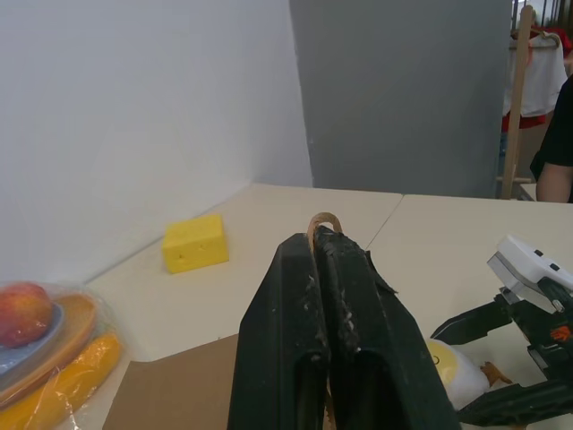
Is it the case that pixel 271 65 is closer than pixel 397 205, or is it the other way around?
pixel 397 205

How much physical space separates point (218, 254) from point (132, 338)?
17.5 cm

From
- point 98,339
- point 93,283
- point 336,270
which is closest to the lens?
point 336,270

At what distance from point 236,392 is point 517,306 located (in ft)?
0.903

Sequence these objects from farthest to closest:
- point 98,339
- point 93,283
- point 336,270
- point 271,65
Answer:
point 271,65 > point 93,283 > point 98,339 > point 336,270

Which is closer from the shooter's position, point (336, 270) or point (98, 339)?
point (336, 270)

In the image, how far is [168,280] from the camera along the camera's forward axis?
1.756 ft

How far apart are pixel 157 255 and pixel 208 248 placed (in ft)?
0.417

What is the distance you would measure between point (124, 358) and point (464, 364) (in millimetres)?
347

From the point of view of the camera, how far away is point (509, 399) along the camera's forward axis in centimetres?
22.3

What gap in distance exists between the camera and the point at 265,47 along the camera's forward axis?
0.829m

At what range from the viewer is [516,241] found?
0.242m

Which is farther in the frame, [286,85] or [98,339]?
[286,85]

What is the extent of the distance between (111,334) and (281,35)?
2.526 ft

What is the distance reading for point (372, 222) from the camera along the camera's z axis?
0.594m

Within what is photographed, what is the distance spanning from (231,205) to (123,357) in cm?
42.2

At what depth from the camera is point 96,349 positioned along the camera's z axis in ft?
1.220

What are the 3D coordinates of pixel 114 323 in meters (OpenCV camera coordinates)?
(-0.214, 0.133, 0.434)

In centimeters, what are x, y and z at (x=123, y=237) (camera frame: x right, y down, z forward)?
(-28.4, 3.7, 60.9)

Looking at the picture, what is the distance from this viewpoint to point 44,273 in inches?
20.01

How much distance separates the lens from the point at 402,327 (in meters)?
0.062

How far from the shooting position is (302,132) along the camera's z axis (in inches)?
39.59

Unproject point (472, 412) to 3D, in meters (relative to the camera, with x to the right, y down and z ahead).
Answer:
(0.125, 0.133, 0.236)
